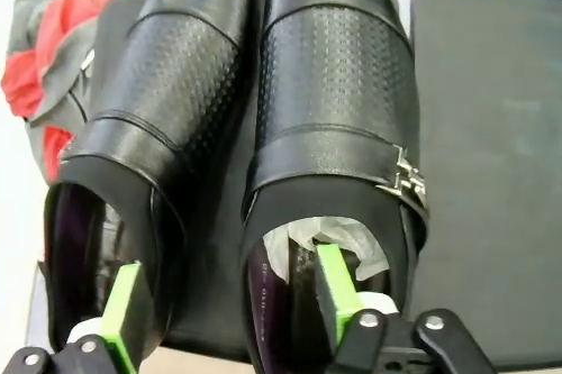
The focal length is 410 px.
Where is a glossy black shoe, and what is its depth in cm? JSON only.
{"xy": [123, 197], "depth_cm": 17.5}
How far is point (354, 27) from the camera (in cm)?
19.5
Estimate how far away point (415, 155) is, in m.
0.189
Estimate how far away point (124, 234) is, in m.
0.249
